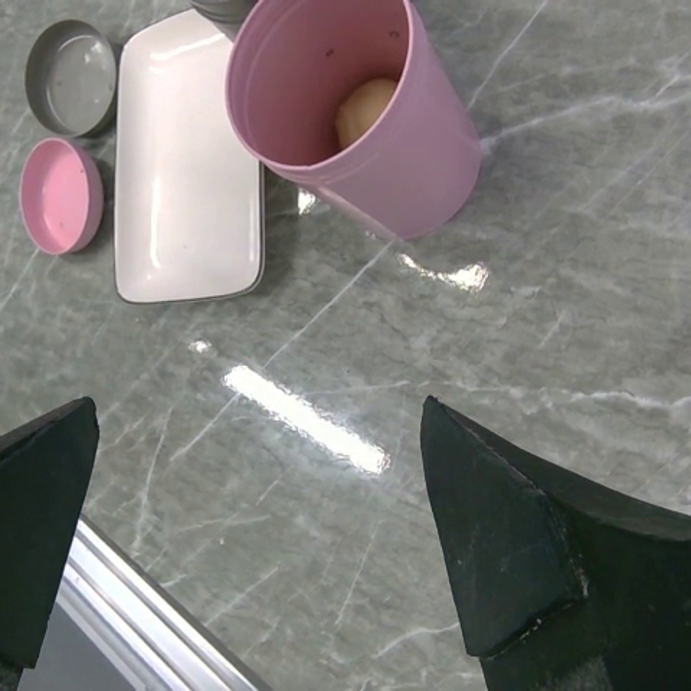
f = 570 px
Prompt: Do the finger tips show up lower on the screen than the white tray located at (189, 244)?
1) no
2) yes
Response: 2

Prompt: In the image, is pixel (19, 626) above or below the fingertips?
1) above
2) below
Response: 2

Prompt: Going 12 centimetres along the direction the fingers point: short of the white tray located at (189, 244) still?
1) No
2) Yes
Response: 2

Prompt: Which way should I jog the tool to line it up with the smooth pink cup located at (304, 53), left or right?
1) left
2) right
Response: 2

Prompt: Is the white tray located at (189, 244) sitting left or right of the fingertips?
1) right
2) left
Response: 2

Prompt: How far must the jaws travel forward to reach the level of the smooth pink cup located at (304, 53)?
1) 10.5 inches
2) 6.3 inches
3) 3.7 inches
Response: 1

